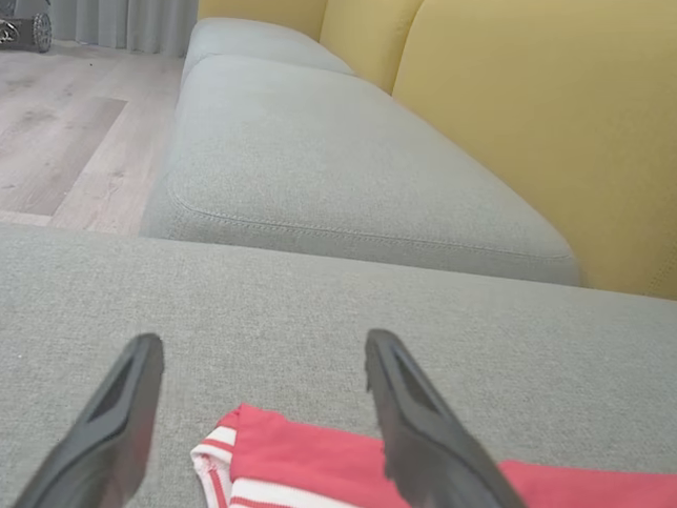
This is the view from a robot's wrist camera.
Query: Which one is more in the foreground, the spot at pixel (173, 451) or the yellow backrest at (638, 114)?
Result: the spot at pixel (173, 451)
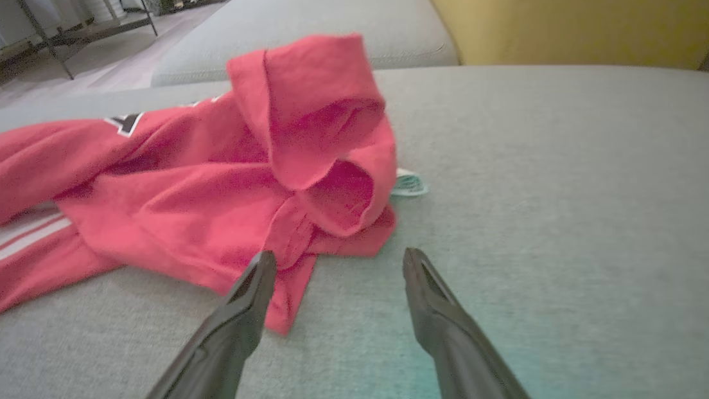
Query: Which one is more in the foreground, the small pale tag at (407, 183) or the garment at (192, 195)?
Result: the garment
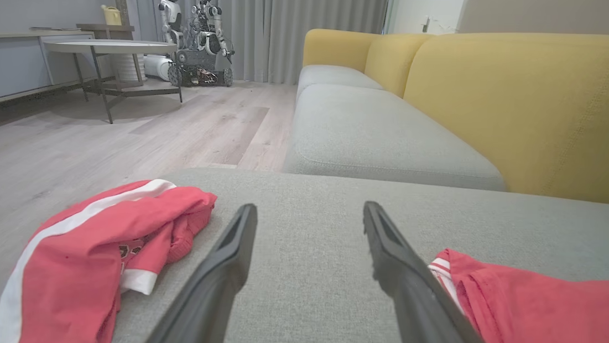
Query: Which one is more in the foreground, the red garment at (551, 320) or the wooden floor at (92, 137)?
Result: the red garment
